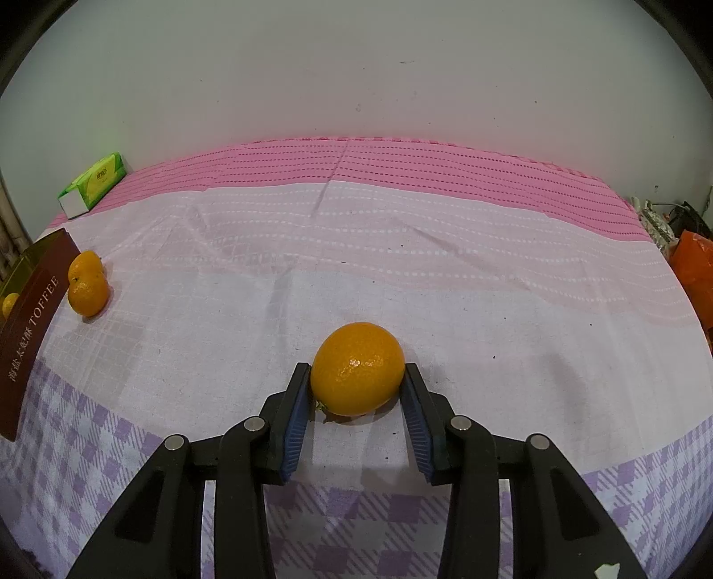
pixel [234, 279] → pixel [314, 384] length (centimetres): 9.9
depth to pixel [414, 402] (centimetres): 8.8
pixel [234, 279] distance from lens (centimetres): 16.3
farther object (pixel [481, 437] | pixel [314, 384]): pixel [314, 384]
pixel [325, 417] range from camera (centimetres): 11.0
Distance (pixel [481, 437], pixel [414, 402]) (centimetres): 2.7
